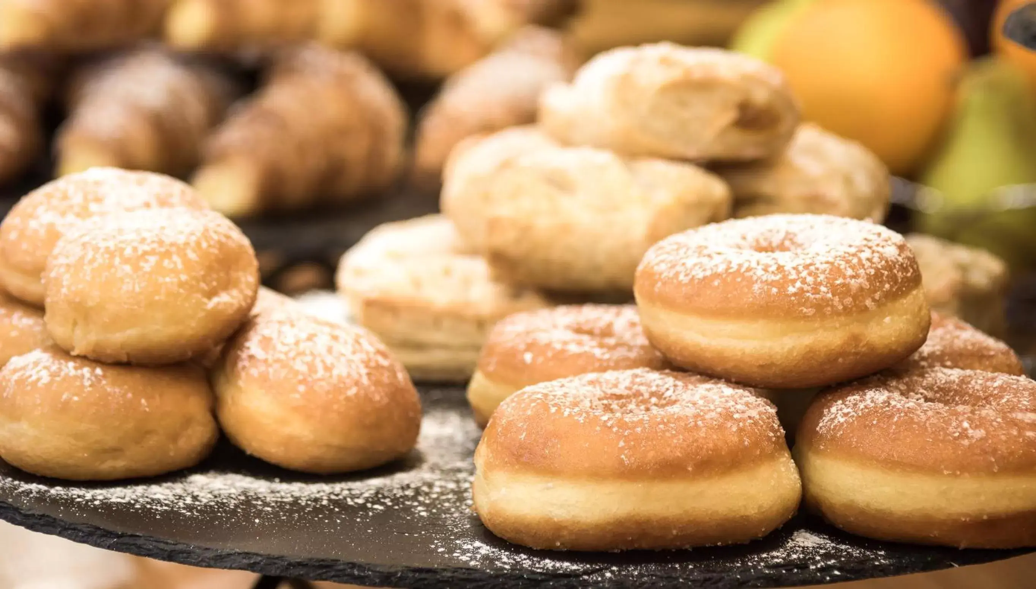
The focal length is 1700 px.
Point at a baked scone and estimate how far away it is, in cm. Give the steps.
Pixel: (574, 212)
Endpoints: (443, 212), (729, 209)
Apparent size = √((729 − 443)² + (212 − 209)²) = 286 px
Actual size ≈ 8.8 cm
Depth = focal length × actual size / apparent size = 1700 × 8.8 / 286 = 52.3 cm
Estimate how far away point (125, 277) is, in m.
0.44
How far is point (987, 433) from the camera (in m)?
0.41
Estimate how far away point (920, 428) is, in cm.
41.0
